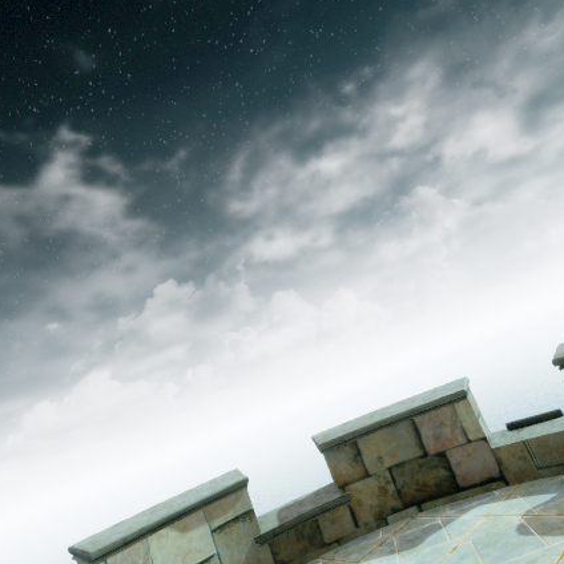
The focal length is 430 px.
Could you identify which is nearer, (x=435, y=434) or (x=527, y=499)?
(x=527, y=499)

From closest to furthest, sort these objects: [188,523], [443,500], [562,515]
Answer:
1. [562,515]
2. [188,523]
3. [443,500]

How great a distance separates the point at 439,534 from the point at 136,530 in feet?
12.5

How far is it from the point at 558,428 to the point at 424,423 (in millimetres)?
1727

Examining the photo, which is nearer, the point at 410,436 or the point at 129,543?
the point at 129,543

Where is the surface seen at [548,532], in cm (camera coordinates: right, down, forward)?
(274, 260, 418)

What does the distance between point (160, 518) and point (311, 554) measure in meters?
2.27

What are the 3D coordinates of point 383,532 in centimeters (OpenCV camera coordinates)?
(147, 365, 593)

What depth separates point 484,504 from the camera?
549 cm

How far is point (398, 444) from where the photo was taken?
638cm

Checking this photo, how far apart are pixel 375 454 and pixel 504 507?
1.84 meters

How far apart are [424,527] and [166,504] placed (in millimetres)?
3589

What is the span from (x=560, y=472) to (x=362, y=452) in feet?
8.68

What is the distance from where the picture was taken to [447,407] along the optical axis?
621cm

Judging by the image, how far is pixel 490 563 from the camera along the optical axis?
4056 millimetres

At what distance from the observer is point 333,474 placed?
21.0 feet

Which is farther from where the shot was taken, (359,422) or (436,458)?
(359,422)

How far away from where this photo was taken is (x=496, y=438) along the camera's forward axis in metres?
6.18

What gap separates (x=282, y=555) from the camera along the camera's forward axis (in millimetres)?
5913

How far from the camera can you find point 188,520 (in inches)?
224

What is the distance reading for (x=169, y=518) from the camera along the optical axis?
5.54m

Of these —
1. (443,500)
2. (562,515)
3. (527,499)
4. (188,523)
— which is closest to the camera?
(562,515)

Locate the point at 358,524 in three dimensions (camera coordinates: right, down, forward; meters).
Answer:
(1.14, 3.67, 6.17)
